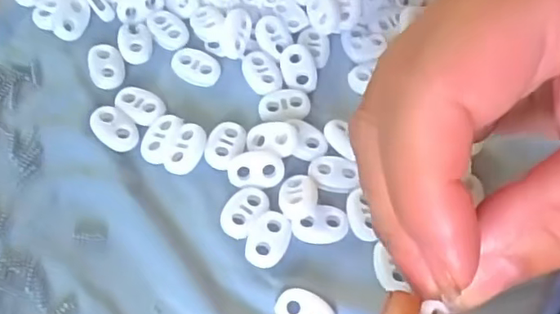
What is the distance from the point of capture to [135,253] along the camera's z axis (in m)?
0.23

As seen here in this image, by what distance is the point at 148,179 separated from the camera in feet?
0.79

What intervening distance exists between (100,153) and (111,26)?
70mm

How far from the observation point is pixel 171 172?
242 mm

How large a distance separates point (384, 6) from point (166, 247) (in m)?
0.15

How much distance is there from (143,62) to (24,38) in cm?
5.7

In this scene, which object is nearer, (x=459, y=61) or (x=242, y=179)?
(x=459, y=61)

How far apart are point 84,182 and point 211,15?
0.10 metres

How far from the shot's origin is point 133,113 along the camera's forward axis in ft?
0.83

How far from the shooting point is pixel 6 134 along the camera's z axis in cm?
24.9

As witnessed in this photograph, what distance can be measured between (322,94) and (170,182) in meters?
0.08

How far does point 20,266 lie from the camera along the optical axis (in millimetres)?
221

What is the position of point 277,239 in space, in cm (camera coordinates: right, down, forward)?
(-0.1, 3.1, 22.8)

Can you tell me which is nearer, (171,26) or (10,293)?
(10,293)

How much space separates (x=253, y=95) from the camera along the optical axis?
0.865ft

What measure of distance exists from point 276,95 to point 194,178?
0.05 m

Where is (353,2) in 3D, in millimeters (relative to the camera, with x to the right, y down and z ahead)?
(34, -72, 281)

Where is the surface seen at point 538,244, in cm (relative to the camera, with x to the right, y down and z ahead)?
(5.3, 1.8, 12.5)

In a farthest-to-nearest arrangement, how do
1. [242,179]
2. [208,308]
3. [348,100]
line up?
[348,100] → [242,179] → [208,308]

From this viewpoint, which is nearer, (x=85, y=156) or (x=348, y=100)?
(x=85, y=156)

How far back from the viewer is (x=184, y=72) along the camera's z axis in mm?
267

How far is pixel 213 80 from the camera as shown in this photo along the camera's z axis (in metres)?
0.27

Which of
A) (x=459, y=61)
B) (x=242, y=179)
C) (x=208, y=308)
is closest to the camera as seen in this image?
(x=459, y=61)
